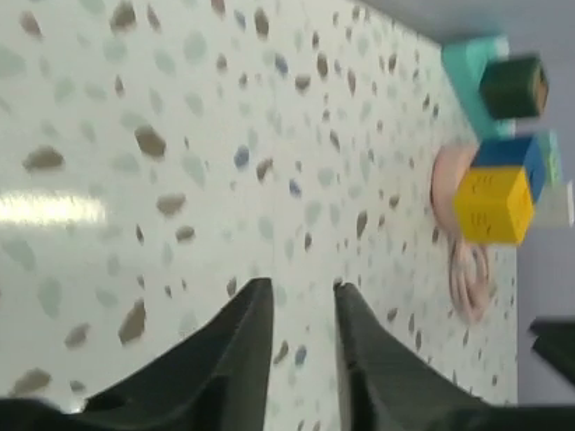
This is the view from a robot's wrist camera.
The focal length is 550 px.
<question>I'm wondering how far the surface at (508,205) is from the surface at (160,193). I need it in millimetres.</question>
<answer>The distance is about 344mm.</answer>
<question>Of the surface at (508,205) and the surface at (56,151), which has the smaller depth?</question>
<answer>The surface at (56,151) sits closer.</answer>
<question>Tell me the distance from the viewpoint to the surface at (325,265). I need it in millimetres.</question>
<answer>438mm.</answer>
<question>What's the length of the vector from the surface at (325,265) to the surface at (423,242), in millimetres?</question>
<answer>About 165mm.</answer>
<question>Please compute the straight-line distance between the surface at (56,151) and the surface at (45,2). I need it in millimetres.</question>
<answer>It comes to 74mm.</answer>
